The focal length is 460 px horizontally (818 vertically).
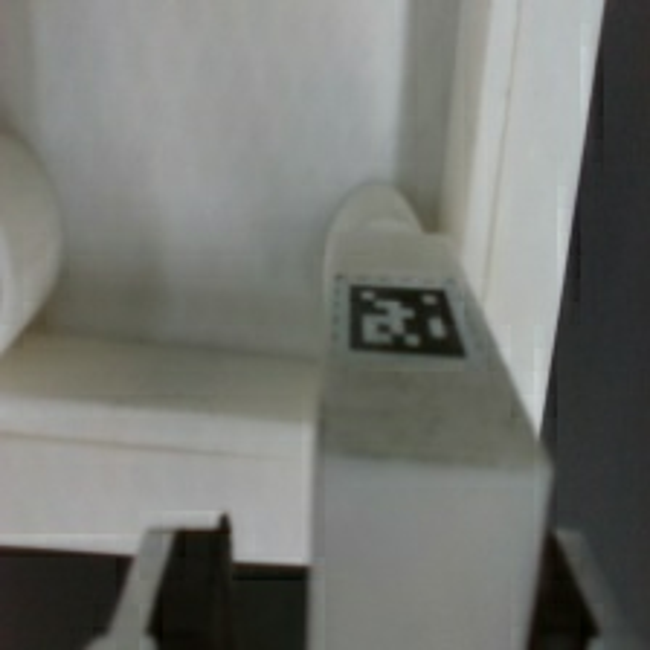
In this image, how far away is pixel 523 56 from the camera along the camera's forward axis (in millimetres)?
116

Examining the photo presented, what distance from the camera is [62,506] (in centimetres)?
13.3

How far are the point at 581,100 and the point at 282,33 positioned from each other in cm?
8.3

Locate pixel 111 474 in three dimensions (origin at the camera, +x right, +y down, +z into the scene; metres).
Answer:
(-0.063, 0.025, 0.133)

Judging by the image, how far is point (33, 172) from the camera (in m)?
0.140

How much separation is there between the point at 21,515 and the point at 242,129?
0.091m

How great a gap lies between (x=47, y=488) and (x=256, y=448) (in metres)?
0.060

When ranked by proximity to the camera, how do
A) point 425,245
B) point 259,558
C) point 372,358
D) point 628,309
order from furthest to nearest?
point 628,309, point 259,558, point 425,245, point 372,358

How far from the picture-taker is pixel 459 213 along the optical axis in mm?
128

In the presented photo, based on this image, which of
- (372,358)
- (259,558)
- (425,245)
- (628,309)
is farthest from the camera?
(628,309)

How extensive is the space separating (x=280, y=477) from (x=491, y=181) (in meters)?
0.075

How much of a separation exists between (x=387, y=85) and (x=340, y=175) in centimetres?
2.1

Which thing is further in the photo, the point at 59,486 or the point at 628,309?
the point at 628,309

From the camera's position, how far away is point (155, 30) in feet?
0.448

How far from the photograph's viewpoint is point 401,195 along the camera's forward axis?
14.6 cm

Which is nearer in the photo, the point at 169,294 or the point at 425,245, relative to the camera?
the point at 425,245

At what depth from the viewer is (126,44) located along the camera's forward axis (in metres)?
0.137

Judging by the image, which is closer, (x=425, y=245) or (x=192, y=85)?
(x=425, y=245)

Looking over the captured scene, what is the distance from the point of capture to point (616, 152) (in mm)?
149

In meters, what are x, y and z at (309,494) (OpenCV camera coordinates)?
(-0.006, 0.029, 0.135)

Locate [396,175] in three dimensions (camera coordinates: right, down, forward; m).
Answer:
(0.021, -0.026, 0.147)

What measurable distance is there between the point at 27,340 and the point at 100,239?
1.19 inches

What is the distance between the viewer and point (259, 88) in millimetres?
141
